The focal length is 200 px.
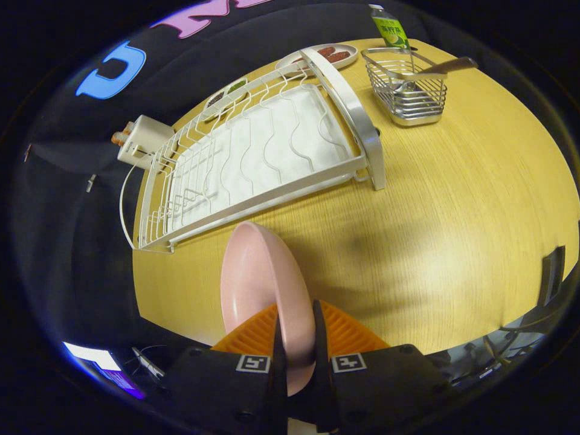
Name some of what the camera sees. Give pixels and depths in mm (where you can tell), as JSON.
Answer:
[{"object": "white dish rack", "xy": [255, 157], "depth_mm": 303}, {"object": "bottle", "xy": [391, 27]}, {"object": "wire basket", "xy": [407, 87]}, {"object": "wooden table", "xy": [454, 199], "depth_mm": 156}]

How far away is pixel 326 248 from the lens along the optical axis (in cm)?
22.0

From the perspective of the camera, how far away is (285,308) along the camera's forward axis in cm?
9.5

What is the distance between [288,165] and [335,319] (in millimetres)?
227

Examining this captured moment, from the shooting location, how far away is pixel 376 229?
0.20 meters

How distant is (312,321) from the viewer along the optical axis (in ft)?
0.32

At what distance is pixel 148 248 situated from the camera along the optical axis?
0.30 meters

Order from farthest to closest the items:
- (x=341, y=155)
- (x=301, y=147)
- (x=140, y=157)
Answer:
(x=140, y=157) → (x=301, y=147) → (x=341, y=155)

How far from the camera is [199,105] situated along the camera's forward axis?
560mm

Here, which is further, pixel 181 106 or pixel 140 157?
pixel 181 106

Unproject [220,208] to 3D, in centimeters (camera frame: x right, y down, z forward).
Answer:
(-11.4, -1.8, 31.0)

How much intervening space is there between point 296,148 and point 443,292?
278 millimetres

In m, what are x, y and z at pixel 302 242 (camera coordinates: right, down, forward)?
(0.016, 0.035, 0.237)

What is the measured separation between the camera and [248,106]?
0.38 m

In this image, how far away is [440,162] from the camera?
0.17 m

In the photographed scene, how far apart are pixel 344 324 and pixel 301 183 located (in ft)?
0.46

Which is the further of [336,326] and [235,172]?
[235,172]

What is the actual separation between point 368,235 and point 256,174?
19.1 cm
